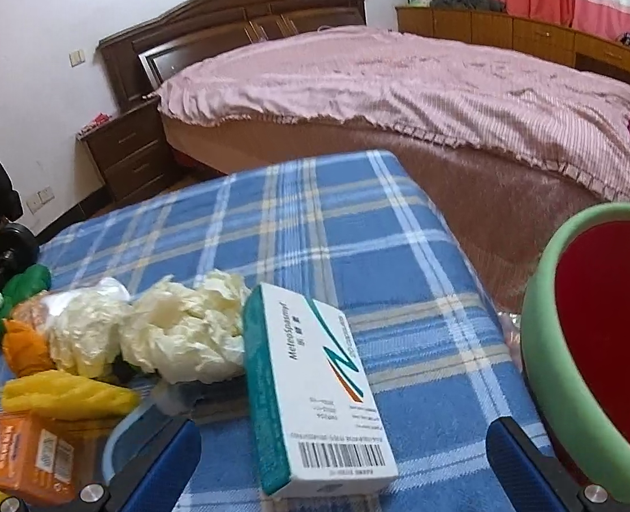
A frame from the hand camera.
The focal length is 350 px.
Q: Of point column 288, row 141 and point column 163, row 188, which one is farther from the camera? Tell me briefly.
A: Point column 163, row 188 is the more distant one.
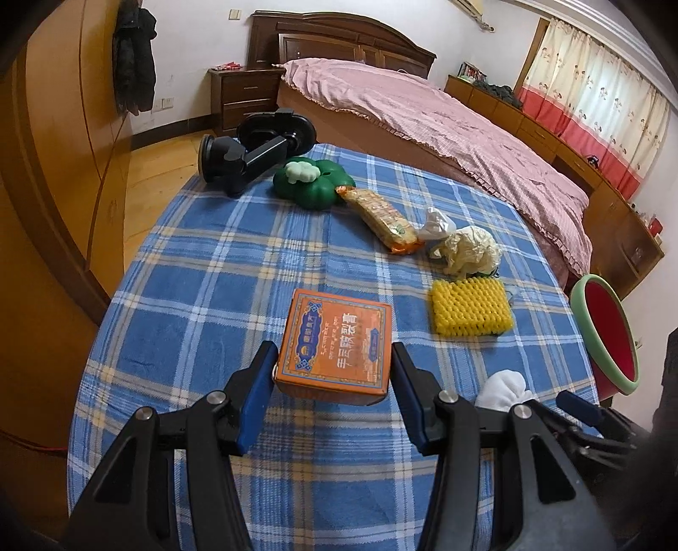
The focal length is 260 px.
Q: Of point column 474, row 109 and point column 202, row 162, which one is farther from the camera? Tell me briefly.
A: Point column 474, row 109 is the more distant one.
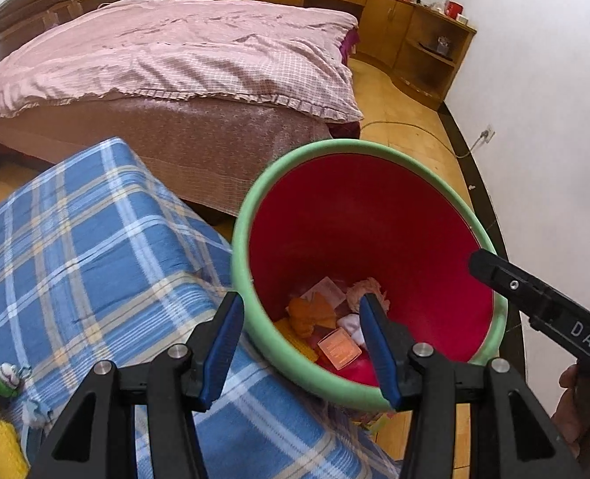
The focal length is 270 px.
Q: Of point column 350, row 269 and point column 408, row 97, which one is farther from the camera? Tell me briefly.
A: Point column 408, row 97 is the more distant one.
